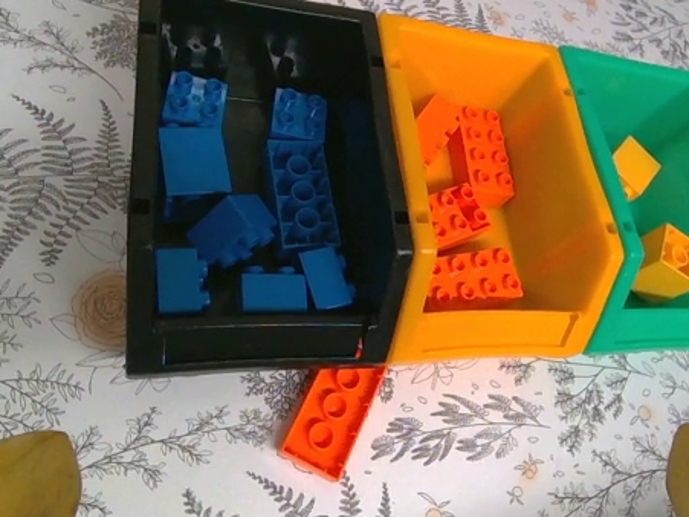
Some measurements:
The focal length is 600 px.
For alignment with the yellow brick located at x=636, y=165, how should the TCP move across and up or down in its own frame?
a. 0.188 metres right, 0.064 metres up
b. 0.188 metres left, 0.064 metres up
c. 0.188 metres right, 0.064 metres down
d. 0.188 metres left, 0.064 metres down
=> c
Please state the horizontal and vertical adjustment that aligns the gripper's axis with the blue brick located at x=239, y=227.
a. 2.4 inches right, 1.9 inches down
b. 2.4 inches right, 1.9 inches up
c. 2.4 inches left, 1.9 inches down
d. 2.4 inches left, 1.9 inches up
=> c
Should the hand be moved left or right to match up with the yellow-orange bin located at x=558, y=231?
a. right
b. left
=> a
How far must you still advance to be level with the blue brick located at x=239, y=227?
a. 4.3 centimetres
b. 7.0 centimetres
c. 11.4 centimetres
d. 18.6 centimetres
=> d
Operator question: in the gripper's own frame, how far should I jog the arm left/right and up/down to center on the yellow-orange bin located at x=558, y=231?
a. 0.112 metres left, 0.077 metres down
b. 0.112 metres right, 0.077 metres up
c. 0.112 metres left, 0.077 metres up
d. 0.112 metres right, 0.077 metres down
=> d
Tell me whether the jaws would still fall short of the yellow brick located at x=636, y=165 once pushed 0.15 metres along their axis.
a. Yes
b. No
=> a
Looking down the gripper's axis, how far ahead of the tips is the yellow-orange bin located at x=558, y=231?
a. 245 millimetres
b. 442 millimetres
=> a
